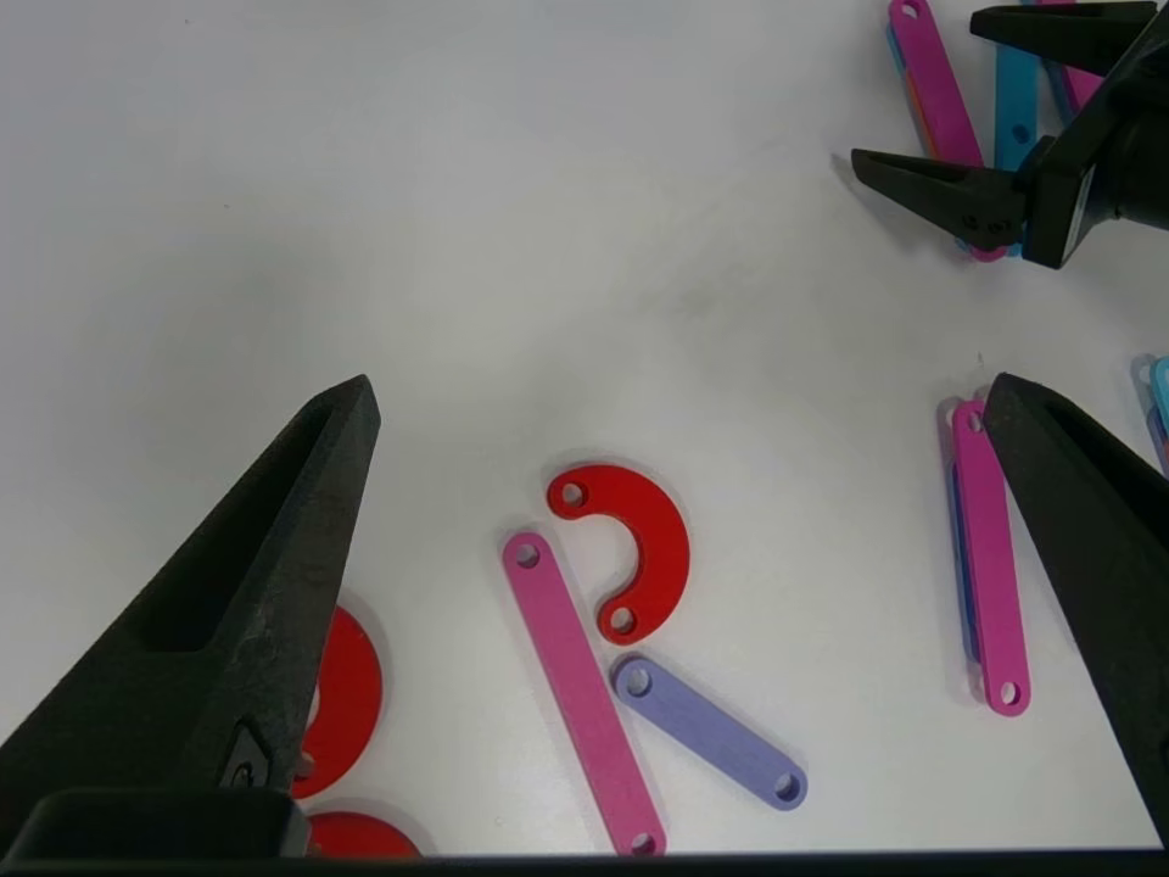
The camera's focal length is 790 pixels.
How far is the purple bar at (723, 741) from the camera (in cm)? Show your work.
Real size: about 9.1 cm
Endpoints: (615, 664), (803, 798)
Size in pixels = sqrt((803 - 615)^2 + (798 - 664)^2) = 231 px
Distance = focal length * real size / size in pixels = 790 * 9.1 / 231 = 31.1 cm
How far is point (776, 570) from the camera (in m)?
0.315
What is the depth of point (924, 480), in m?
0.336
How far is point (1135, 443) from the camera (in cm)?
36.4
